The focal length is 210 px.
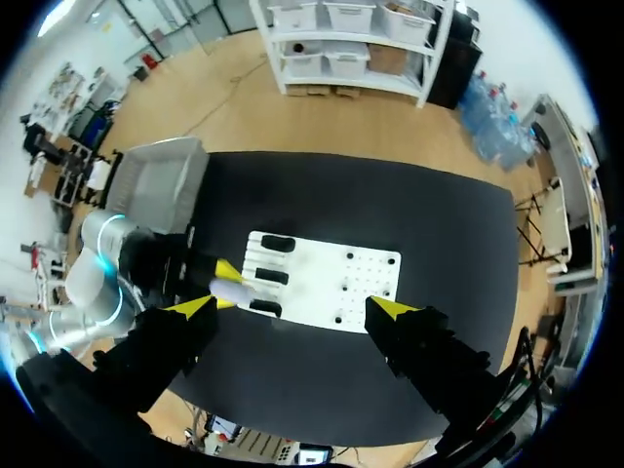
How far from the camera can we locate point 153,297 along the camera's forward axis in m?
0.226

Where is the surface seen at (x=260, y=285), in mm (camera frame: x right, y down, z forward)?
(-73, 110, 379)

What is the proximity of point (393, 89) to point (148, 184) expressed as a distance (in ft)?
5.361

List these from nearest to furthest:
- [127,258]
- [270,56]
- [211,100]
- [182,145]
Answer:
[127,258], [182,145], [270,56], [211,100]

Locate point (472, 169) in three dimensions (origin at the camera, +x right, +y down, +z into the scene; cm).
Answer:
(127.1, -42.8, 107.0)

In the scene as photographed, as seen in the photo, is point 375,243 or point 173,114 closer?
point 375,243

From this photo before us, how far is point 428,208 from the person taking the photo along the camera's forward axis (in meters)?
0.369

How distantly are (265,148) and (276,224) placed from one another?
1.116 metres

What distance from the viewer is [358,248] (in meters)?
0.368

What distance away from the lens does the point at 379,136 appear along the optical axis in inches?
48.94

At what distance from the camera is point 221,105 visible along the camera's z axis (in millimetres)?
1577

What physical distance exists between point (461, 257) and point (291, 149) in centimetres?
122.1

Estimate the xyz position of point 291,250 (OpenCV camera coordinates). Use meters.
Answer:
(-0.014, 0.040, 0.358)

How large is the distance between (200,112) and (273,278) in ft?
6.449

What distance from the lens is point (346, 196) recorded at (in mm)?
402

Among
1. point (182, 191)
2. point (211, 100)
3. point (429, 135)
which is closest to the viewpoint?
point (182, 191)

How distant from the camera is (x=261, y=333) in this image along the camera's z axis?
0.362m

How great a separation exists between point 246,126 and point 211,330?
5.413ft

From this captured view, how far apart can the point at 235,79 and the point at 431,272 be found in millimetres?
2287

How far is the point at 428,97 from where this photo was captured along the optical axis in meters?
1.199

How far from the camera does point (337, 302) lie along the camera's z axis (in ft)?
1.148

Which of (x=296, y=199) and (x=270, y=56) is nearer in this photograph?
(x=296, y=199)

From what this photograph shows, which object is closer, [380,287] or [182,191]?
[380,287]
